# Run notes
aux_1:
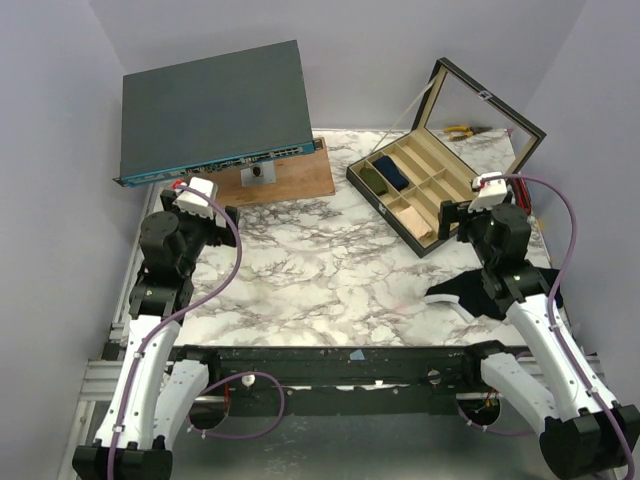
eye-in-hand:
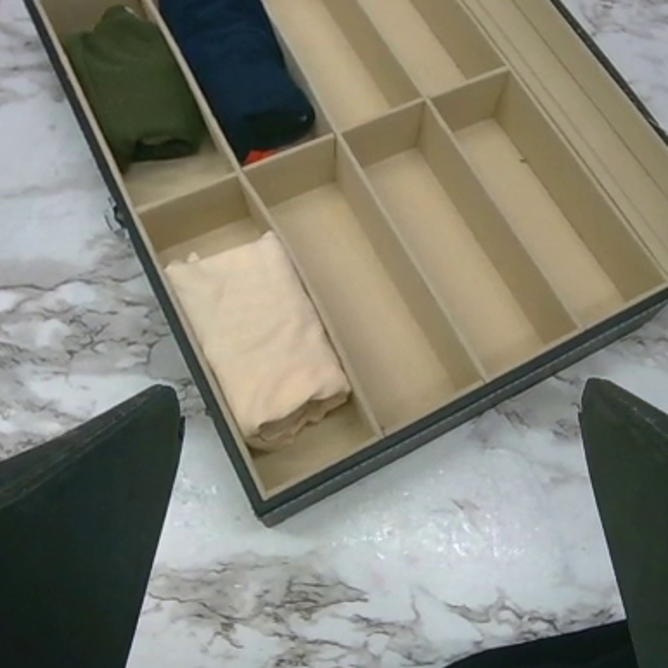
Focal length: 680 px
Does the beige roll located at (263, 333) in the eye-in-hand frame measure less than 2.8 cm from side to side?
no

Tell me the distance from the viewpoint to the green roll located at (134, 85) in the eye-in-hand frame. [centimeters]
The green roll located at (134, 85) in the eye-in-hand frame lies at roughly 37.7 cm from the camera.

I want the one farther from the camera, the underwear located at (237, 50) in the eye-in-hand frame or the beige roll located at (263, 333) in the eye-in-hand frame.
Of the underwear located at (237, 50) in the eye-in-hand frame and the beige roll located at (263, 333) in the eye-in-hand frame, the camera is farther from the underwear.

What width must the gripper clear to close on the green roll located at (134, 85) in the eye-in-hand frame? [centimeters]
Side to side, the width of the green roll located at (134, 85) in the eye-in-hand frame is about 5.3 cm.

